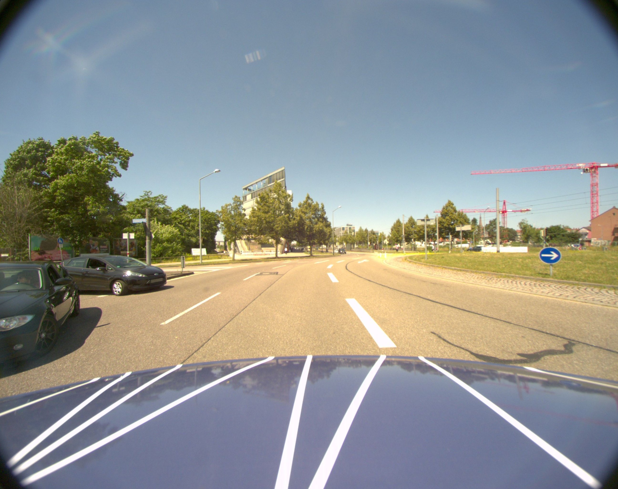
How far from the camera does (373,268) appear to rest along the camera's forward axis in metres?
15.3

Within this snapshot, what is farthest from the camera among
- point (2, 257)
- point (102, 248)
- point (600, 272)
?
point (102, 248)

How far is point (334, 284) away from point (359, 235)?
63937 millimetres

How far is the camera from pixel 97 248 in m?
27.2

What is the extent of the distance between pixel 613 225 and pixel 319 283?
11363 cm

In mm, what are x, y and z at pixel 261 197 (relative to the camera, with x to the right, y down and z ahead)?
(-8165, -8223, 36312)

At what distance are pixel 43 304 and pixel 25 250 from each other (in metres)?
29.9

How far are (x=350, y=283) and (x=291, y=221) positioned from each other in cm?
2738

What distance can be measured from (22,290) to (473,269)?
15230 mm

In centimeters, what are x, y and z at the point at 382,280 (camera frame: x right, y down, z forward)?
(336, 155, 1013)

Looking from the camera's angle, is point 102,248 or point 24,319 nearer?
point 24,319

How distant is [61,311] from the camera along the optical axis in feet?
14.3

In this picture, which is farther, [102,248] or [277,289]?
[102,248]

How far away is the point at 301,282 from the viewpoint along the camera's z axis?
32.5 ft

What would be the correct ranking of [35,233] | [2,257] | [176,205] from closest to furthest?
[2,257]
[35,233]
[176,205]

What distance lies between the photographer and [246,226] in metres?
30.4

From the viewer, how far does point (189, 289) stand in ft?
30.3

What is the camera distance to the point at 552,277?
811 centimetres

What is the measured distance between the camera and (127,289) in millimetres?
7492

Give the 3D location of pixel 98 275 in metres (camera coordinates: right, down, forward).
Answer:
(-7.40, 1.00, 7.60)

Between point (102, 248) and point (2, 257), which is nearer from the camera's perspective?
point (2, 257)

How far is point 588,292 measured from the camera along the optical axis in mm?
6216

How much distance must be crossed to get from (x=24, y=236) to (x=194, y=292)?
87.4 ft
